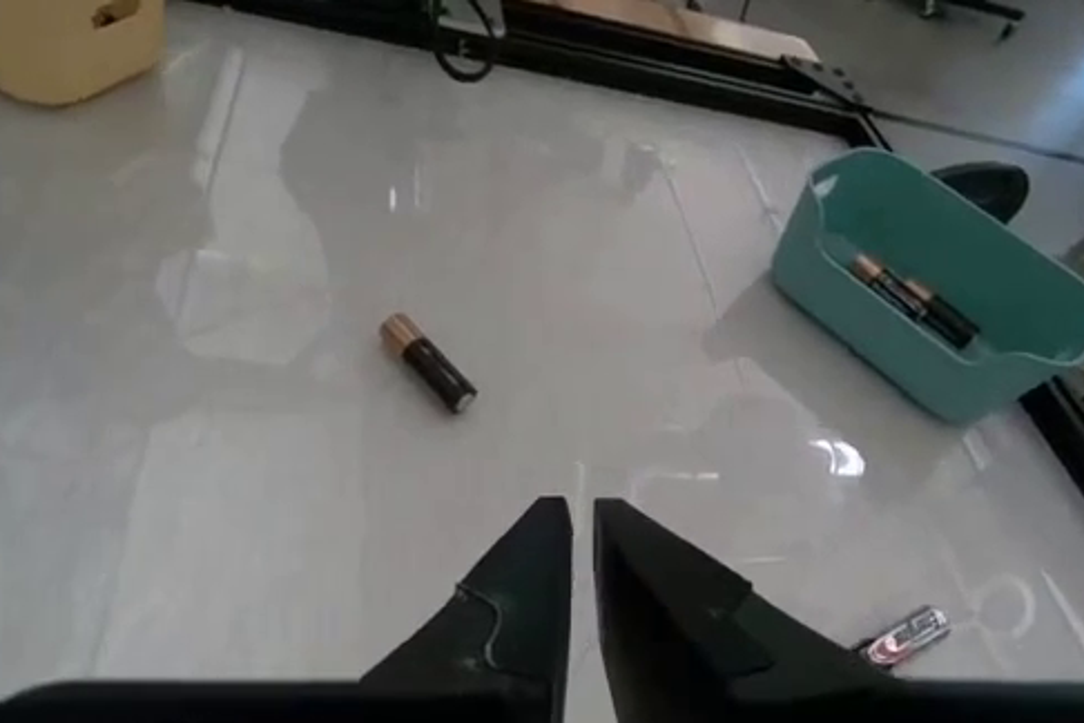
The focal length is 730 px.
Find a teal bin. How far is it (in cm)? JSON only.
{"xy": [875, 210], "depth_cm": 42.8}
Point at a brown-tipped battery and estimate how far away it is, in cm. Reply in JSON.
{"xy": [404, 338], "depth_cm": 29.6}
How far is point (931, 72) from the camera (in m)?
3.215
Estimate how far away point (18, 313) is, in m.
0.272
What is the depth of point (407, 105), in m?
0.432
